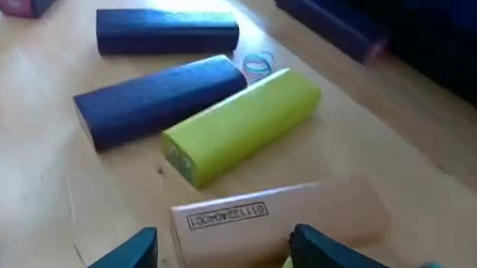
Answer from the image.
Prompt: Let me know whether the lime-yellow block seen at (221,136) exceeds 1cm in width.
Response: yes

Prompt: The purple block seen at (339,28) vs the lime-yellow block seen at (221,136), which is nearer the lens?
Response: the lime-yellow block

